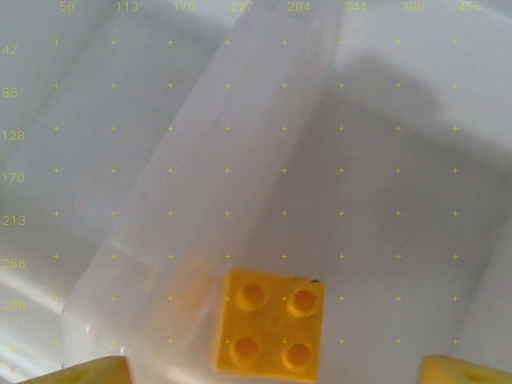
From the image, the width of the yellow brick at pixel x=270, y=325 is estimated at 3.5 centimeters.
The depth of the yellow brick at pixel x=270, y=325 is 13.8 centimeters.
